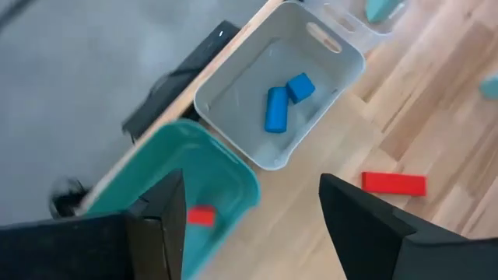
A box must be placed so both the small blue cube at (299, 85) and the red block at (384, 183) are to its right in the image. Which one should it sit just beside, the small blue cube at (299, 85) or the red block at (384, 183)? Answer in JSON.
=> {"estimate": "the small blue cube"}
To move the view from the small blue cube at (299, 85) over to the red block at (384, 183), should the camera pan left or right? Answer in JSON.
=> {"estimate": "right"}
